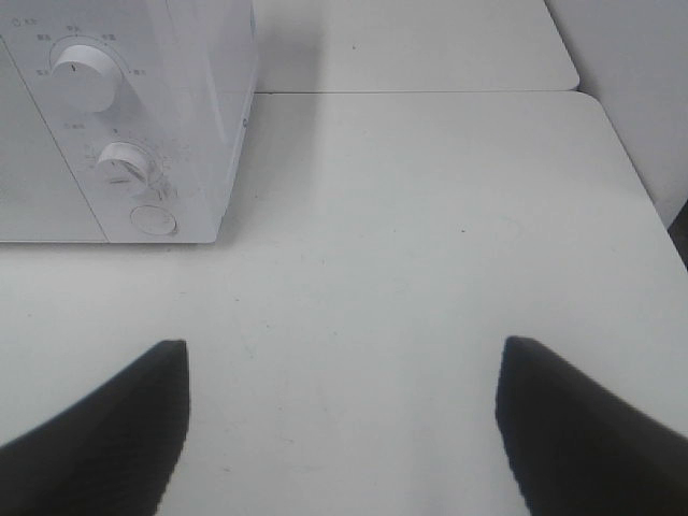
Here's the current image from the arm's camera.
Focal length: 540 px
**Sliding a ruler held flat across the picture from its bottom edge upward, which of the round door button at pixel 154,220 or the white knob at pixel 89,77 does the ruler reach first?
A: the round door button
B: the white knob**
A: the round door button

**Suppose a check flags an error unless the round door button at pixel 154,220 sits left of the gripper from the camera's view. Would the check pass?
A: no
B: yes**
B: yes

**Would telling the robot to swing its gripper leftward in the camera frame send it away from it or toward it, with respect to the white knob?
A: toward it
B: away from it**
A: toward it

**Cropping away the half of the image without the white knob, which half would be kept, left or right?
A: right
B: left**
B: left

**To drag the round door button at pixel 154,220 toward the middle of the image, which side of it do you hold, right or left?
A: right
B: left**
A: right

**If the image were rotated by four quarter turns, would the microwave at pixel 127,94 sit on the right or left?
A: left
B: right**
A: left

